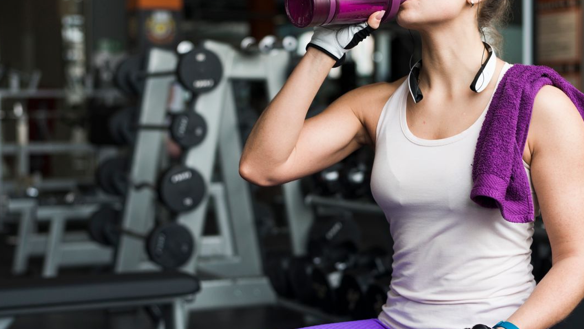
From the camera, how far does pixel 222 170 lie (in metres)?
3.47

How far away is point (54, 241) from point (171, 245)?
134 cm

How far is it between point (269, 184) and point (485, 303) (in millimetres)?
406

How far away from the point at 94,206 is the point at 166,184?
1.46 meters

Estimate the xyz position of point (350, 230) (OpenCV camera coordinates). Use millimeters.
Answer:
(229, 258, 3248)

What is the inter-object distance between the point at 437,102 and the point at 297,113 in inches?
8.2

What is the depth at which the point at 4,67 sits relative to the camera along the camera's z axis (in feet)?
23.0

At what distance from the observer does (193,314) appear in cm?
368

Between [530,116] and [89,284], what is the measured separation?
1.11 m

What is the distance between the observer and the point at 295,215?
329 centimetres

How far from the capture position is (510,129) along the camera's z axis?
109cm

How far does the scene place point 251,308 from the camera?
3.75 m

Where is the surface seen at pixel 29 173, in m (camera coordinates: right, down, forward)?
(-2.26, 0.08, 7.23)

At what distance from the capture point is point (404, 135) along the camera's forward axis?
47.4 inches

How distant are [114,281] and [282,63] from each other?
172 cm

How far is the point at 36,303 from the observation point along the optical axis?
70.6 inches

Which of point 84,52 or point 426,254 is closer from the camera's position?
point 426,254

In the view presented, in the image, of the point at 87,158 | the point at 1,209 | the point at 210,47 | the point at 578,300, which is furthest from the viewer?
the point at 87,158

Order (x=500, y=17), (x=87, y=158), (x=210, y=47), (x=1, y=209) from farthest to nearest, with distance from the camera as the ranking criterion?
(x=87, y=158)
(x=1, y=209)
(x=210, y=47)
(x=500, y=17)

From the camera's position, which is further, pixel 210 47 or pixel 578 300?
pixel 210 47

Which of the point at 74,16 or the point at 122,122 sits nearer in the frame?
the point at 122,122

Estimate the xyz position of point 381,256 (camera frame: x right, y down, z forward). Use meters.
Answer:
(0.33, 0.34, 3.06)

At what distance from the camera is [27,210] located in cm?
462
